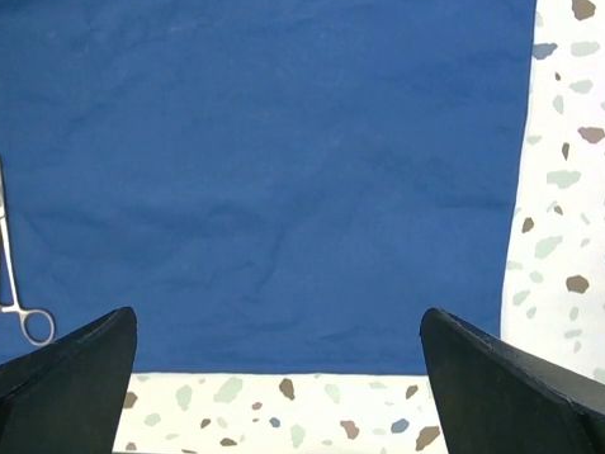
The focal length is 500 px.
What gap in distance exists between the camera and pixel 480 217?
37.9 centimetres

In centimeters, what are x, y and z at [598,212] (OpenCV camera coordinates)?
(22.6, -1.1, 39.0)

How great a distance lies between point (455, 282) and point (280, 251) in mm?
136

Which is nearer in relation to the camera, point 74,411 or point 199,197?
point 74,411

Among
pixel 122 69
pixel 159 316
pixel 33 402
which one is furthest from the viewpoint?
pixel 159 316

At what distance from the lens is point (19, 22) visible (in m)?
0.34

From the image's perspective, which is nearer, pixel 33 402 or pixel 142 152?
pixel 33 402

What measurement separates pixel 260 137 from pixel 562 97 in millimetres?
223

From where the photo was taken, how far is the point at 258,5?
0.35 m

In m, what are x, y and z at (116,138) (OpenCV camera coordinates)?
(-0.131, -0.062, 0.349)

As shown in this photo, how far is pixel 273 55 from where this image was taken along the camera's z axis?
0.35 m

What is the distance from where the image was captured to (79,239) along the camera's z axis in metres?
0.36

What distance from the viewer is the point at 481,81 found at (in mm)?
365

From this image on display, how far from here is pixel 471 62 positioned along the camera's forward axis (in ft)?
1.19

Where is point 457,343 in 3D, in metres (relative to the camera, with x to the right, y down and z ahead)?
(0.037, 0.028, 0.120)

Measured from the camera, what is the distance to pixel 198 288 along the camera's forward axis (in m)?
0.37

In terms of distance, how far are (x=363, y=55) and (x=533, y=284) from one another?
219mm

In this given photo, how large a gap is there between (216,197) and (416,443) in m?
0.26

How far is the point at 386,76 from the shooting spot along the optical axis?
0.36 m

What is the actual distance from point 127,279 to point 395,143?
21.9cm

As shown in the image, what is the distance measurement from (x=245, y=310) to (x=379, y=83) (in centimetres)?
19.1

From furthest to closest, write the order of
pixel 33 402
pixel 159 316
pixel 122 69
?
1. pixel 159 316
2. pixel 122 69
3. pixel 33 402

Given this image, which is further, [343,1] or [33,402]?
[343,1]
